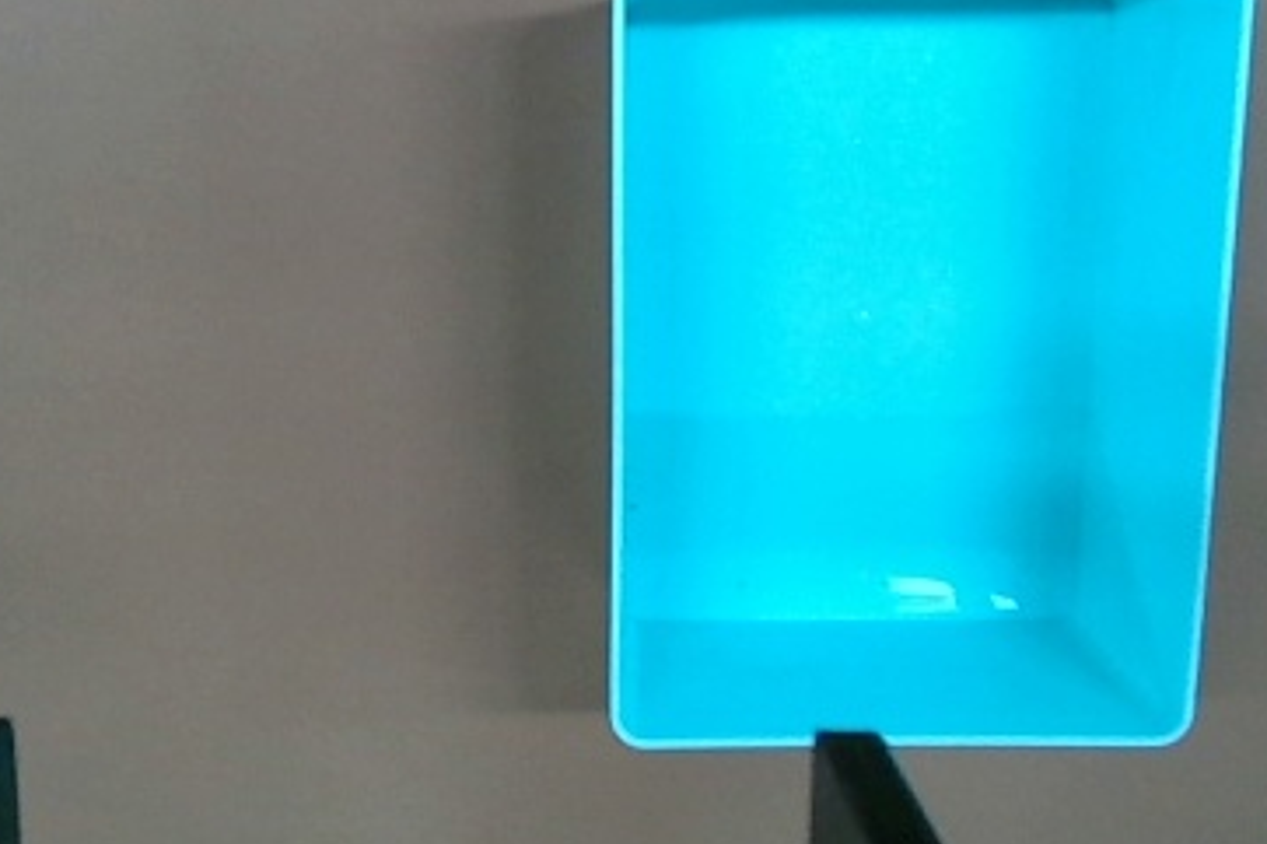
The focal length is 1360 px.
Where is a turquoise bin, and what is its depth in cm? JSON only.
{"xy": [911, 351], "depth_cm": 61.2}
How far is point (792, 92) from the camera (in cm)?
59.4
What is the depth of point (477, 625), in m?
0.636
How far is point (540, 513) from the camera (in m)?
0.627
